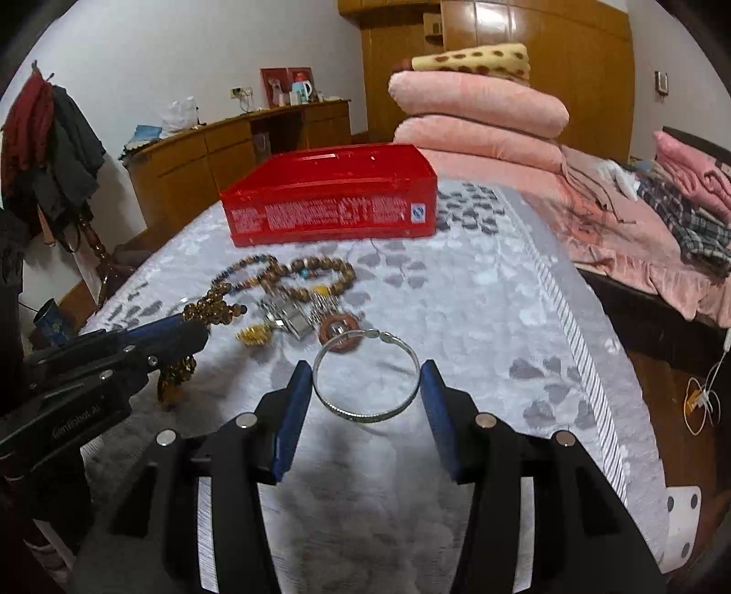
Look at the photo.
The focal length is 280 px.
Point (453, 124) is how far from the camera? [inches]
It's roughly 31.4 in from the lens.
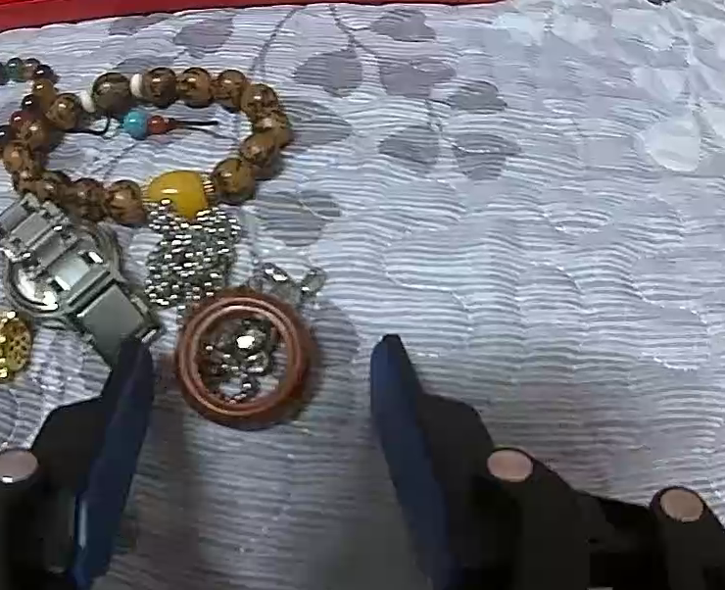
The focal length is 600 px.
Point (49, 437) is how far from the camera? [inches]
It's roughly 3.2 in from the lens.
